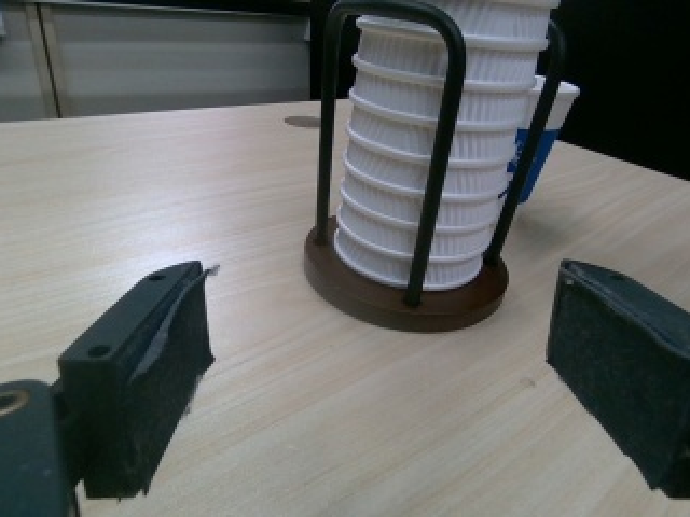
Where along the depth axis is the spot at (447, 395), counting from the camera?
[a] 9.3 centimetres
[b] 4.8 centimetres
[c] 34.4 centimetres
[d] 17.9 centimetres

d

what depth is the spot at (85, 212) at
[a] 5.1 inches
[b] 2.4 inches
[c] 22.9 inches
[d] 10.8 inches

d

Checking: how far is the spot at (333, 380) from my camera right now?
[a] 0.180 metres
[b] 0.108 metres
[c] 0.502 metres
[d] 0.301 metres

a

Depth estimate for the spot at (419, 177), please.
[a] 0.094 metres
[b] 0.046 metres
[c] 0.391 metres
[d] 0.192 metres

d

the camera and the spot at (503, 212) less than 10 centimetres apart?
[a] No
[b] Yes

a

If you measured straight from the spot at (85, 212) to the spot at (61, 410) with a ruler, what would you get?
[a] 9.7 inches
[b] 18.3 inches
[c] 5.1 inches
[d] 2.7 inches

a

